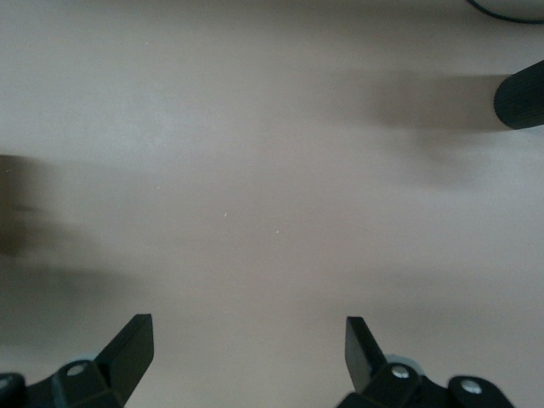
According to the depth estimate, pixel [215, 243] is 0.598 m from the camera.
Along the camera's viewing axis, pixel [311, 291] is 0.602 m out.
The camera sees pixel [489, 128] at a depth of 0.572 m.
